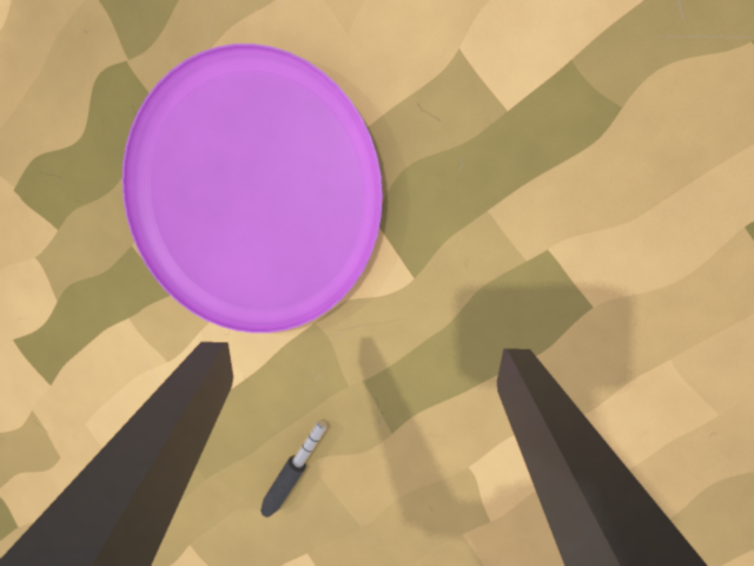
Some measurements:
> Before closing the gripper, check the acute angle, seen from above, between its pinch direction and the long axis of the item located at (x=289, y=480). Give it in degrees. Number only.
61
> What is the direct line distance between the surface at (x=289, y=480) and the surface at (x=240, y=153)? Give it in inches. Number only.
6.8
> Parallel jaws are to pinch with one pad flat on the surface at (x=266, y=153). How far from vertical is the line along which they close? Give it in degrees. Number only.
0
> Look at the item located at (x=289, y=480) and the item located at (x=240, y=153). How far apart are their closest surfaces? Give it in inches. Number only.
2.1
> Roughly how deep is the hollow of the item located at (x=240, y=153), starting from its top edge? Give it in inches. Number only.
0.3
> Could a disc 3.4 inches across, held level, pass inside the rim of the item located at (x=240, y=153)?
Yes
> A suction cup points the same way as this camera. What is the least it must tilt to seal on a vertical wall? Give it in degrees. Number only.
74
